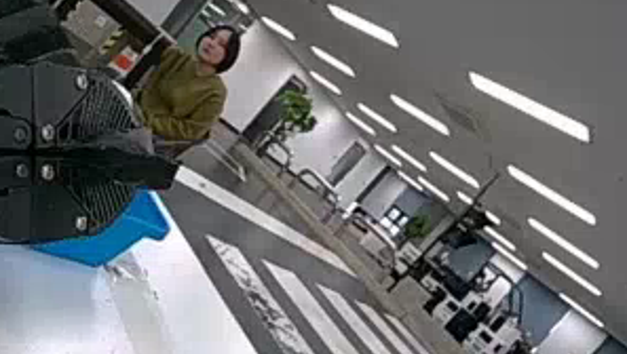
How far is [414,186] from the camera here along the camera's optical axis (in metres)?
7.78

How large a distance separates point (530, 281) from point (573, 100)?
5716 millimetres

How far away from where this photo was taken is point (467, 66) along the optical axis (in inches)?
182.61

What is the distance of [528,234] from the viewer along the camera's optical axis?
7.84 metres

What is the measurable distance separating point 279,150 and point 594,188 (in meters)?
4.36

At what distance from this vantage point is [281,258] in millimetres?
4618

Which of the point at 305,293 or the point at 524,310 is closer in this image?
the point at 305,293

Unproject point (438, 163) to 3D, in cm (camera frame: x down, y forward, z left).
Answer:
(-23.0, 742.6, -195.6)

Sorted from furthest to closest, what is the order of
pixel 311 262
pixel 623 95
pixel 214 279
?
pixel 311 262 → pixel 623 95 → pixel 214 279

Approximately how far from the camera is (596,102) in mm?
3637

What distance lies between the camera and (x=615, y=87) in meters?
3.31

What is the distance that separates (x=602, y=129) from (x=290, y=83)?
4.56 metres

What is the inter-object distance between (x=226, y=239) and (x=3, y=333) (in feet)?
11.47

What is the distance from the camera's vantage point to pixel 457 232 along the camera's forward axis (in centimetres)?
727.6

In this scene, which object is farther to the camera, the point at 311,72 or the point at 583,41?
the point at 311,72

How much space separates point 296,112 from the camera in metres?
7.40

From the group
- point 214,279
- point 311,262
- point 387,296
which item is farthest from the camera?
point 387,296

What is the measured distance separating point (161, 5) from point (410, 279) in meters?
6.34

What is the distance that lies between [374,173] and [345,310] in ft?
11.24

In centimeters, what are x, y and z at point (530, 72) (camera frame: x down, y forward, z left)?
(-88.6, 392.9, -182.0)

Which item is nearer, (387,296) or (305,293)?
(305,293)

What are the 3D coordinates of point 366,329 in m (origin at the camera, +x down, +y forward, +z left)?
(1.509, 4.676, -0.509)

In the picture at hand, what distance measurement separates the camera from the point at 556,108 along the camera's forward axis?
415.5 cm
